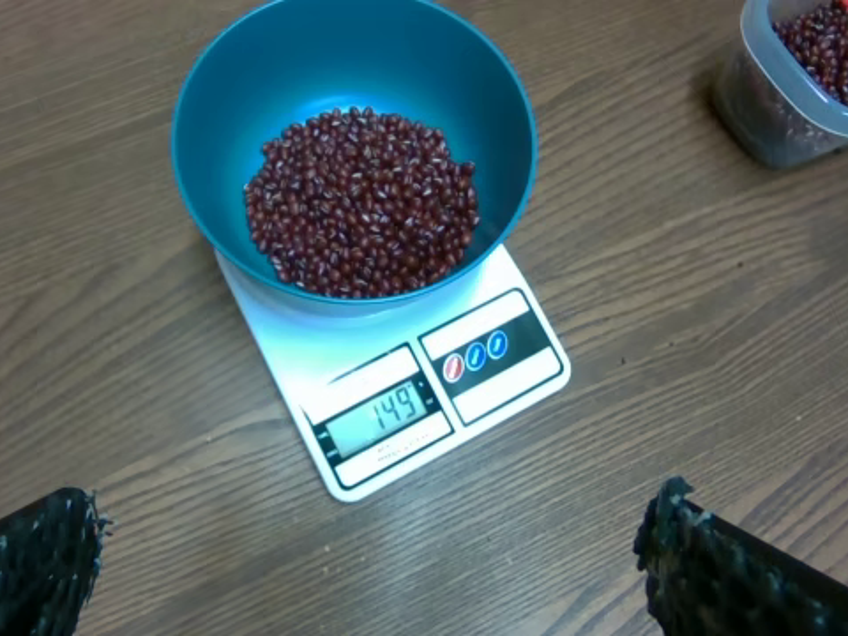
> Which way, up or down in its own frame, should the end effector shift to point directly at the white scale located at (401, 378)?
Down.
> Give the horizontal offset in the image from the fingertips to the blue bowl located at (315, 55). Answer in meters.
Left: 0.035 m.
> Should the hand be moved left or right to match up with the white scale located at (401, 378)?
Right.
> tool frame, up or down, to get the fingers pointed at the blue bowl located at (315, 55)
Up.
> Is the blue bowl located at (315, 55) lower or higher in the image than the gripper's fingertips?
Higher.
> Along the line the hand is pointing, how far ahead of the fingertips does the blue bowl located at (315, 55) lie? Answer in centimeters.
27.5 cm.
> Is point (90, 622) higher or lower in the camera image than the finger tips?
Lower.
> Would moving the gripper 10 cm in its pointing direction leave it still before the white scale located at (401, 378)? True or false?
True.
